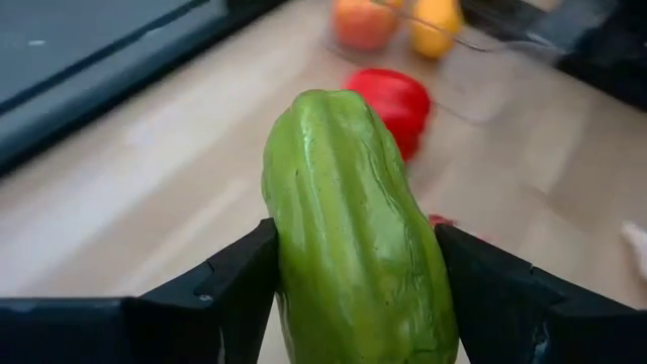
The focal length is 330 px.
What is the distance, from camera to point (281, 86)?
0.35 meters

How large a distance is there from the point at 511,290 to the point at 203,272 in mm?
66

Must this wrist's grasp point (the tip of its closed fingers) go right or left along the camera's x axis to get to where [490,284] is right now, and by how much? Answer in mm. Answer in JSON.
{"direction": "right", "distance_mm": 27}

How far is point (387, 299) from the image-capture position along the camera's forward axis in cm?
7.9

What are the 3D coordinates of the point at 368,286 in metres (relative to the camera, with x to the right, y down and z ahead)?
(0.010, 0.024, 0.078)

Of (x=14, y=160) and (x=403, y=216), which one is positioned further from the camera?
(x=14, y=160)

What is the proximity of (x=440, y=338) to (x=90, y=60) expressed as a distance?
426mm

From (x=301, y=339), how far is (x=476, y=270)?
0.05 m

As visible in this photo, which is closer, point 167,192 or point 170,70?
point 167,192

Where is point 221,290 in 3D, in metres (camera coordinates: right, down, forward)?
(-0.022, 0.022, 0.068)

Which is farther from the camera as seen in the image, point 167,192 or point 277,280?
point 167,192

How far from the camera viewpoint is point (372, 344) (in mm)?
75

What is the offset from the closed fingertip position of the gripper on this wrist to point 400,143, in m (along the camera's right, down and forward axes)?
(0.050, -0.054, 0.156)

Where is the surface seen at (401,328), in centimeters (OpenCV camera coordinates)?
(1.8, 3.4, 7.8)

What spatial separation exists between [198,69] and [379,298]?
1.167 ft

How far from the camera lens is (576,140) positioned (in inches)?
13.68

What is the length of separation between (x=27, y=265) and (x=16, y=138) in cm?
11.9

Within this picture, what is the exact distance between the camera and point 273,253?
100 mm

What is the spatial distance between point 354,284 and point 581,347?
43 millimetres

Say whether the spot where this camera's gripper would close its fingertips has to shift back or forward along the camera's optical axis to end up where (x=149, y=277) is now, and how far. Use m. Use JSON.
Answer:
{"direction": "forward", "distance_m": 0.137}

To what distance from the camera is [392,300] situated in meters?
0.08

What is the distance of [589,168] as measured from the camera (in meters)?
0.33

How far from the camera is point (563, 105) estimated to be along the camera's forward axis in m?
0.37

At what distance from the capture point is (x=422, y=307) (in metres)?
0.08

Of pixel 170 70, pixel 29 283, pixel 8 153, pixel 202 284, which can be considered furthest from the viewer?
pixel 170 70

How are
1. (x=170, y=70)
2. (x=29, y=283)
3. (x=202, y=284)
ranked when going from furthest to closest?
1. (x=170, y=70)
2. (x=29, y=283)
3. (x=202, y=284)

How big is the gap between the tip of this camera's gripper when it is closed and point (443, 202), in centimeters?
21.1
